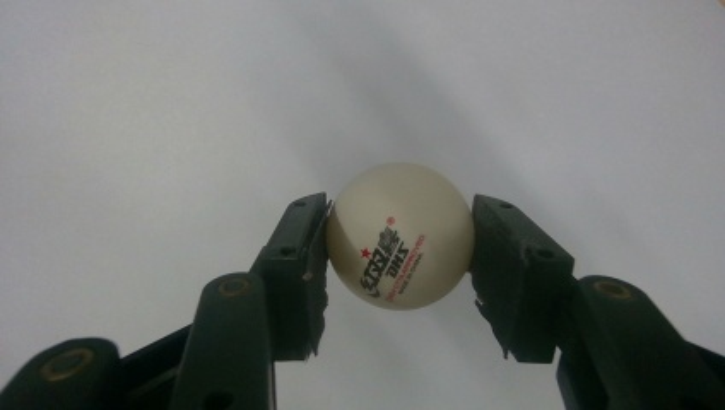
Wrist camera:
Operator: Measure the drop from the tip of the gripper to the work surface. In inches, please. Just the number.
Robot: 4.1
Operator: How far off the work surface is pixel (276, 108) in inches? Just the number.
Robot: 0.0
